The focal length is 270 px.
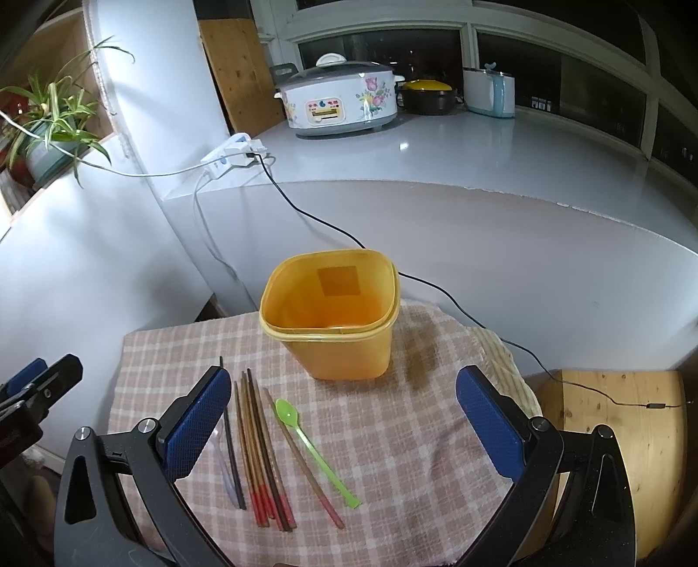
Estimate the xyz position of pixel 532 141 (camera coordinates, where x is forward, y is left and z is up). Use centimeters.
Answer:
(42.0, -42.1, 33.0)

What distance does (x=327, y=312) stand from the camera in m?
0.378

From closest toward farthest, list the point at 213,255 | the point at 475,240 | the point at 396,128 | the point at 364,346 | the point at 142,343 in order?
the point at 364,346, the point at 475,240, the point at 142,343, the point at 396,128, the point at 213,255

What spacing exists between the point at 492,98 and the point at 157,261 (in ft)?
3.180

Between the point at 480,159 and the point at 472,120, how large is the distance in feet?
1.094

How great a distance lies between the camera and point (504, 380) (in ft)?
0.952

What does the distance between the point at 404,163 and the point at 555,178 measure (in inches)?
9.84

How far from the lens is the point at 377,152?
0.404 m

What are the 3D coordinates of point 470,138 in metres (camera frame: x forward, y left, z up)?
(0.429, -0.251, 0.299)

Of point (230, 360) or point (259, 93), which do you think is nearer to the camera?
point (230, 360)

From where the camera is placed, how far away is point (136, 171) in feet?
1.307

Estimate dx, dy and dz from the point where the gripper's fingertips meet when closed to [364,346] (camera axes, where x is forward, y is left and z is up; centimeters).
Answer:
(13.0, -1.9, -1.9)

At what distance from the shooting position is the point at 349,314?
0.379 metres

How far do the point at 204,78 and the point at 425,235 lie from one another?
27.25 inches

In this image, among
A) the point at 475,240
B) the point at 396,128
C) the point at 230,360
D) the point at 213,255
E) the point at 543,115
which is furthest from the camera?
the point at 543,115

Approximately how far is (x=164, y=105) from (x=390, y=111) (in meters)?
0.518

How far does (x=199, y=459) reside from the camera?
282 mm

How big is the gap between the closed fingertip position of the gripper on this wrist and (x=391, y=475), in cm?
21.7

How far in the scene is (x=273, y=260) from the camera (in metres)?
0.521

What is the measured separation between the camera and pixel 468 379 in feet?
0.308

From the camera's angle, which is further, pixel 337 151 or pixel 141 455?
pixel 337 151

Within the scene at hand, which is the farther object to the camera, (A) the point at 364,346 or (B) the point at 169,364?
(B) the point at 169,364

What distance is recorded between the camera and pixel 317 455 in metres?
0.276

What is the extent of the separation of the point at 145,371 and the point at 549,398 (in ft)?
2.980

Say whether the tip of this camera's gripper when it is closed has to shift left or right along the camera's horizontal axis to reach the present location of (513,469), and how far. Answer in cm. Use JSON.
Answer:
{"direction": "right", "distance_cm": 4.8}

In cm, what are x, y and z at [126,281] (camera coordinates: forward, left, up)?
(43.2, 46.3, 1.8)

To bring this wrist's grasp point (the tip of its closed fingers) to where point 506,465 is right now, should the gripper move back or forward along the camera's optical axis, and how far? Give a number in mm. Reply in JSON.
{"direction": "back", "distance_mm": 72}
